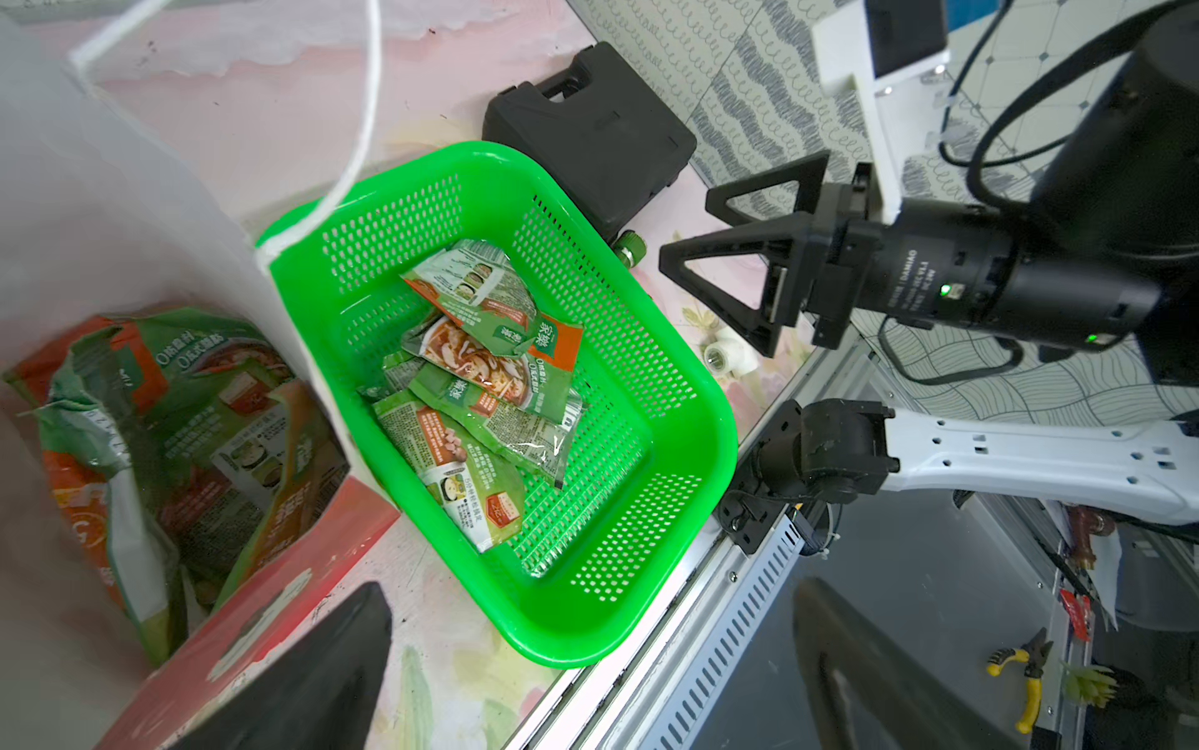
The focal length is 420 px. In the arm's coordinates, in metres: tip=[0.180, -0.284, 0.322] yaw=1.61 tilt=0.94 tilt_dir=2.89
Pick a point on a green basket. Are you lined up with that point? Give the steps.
Green basket: pixel (568, 584)
Spot straight below the gripper: (477, 578)
Gap right in the picture: about 0.090 m
Gap up in the picture: about -0.008 m
Picture right, in the arm's axes = (cos(yaw), sin(yaw)) = (cos(1.61), sin(1.61)) = (-0.039, 0.999)
Picture up, in the arm's axes = (-sin(yaw), cos(yaw)) = (-0.999, -0.039)
Move = gap right * picture right + gap up * picture up = 0.090 * (-0.039, 0.999) + (-0.008) * (-0.999, -0.039) = (0.004, 0.090) m
Target = tip + move = (0.180, -0.284) + (0.004, 0.090) = (0.184, -0.194) m
Distance to move = sqrt(0.004^2 + 0.090^2) = 0.090 m
Lined up (within 0.02 m)? 0.090 >= 0.02, so no
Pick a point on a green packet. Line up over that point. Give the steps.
Green packet: pixel (472, 482)
Spot straight below the gripper: (477, 578)
Gap right in the picture: about -0.007 m
Gap up in the picture: about 0.060 m
Picture right, in the arm's axes = (cos(yaw), sin(yaw)) = (cos(1.61), sin(1.61)) = (-0.039, 0.999)
Picture up, in the arm's axes = (-sin(yaw), cos(yaw)) = (-0.999, -0.039)
Move = gap right * picture right + gap up * picture up = -0.007 * (-0.039, 0.999) + 0.060 * (-0.999, -0.039) = (-0.060, -0.009) m
Target = tip + move = (0.180, -0.284) + (-0.060, -0.009) = (0.120, -0.293) m
Distance to move = sqrt((-0.060)^2 + (-0.009)^2) = 0.061 m
Lined up already (within 0.02 m)? 0.061 >= 0.02, so no
